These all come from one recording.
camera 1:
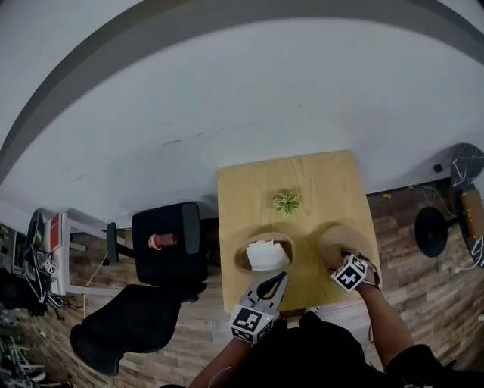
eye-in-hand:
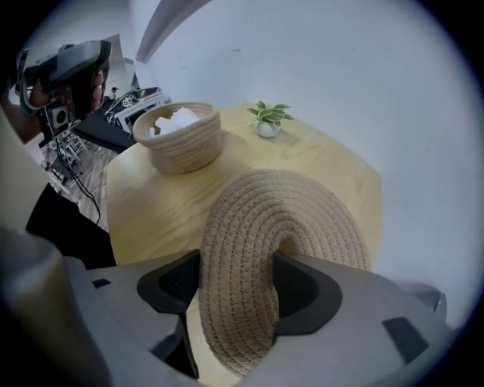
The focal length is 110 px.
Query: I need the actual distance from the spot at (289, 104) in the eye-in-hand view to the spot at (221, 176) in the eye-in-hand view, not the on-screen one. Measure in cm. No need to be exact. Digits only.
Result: 40
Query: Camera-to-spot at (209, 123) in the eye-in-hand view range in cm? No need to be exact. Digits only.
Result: 15
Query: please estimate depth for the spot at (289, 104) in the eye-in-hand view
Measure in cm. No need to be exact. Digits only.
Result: 34
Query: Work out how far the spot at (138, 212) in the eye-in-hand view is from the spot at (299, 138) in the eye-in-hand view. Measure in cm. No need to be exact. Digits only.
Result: 39
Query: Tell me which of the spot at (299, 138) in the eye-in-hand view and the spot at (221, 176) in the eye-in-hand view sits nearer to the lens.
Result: spot at (221, 176) in the eye-in-hand view
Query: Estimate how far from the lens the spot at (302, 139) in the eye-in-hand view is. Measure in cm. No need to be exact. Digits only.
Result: 27
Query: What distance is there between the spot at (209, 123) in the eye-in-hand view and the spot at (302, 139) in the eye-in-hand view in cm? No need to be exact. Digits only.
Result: 25
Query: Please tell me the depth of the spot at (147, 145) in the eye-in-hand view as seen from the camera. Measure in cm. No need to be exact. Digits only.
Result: 13
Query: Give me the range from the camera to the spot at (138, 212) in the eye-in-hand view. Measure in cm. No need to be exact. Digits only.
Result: 15
